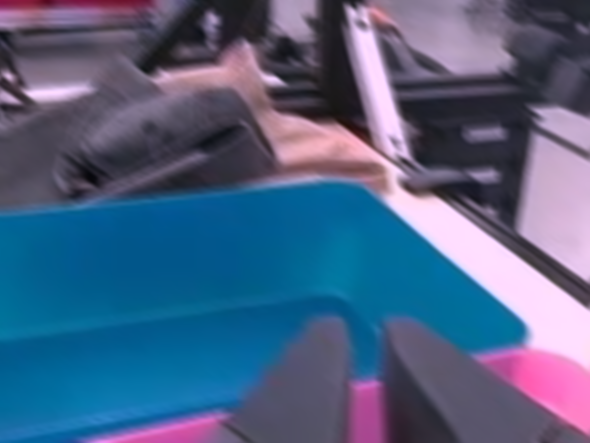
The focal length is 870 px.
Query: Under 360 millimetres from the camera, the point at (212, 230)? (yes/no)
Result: no
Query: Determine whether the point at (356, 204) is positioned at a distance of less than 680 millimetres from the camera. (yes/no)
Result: yes
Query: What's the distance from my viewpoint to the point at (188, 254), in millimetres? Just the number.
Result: 475
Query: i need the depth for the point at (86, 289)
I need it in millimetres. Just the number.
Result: 462
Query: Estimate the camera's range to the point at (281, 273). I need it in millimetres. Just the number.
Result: 503
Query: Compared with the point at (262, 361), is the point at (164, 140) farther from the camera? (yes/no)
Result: yes
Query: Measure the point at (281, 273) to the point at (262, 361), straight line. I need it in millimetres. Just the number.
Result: 63
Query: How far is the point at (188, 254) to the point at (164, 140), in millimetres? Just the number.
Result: 97
